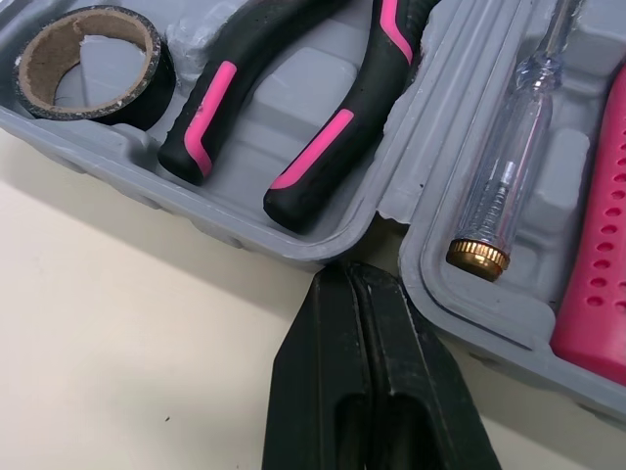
Prompt: What's the z-distance of pixel <454, 57> from the camera? Measure in mm.
Response: It's 104 millimeters away.

Prompt: what depth is pixel <42, 62> at
Measure in mm.
Response: Estimated at 113 millimeters.

Prompt: How far is pixel <152, 371> from where the picture was taken? Measure in mm.
Response: That's 95 millimeters.

